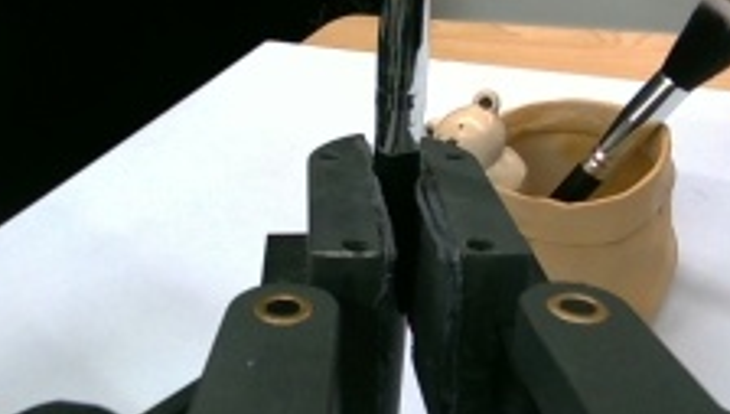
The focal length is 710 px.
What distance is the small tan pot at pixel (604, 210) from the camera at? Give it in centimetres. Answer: around 24.8 cm
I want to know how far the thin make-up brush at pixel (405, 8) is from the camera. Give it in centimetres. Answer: around 9.0 cm
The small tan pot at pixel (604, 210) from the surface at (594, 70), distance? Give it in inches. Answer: around 10.9 in
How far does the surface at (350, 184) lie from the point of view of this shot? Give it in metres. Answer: around 0.098 m
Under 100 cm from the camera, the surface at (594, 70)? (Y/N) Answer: Y
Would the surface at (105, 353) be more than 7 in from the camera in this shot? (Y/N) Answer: Y
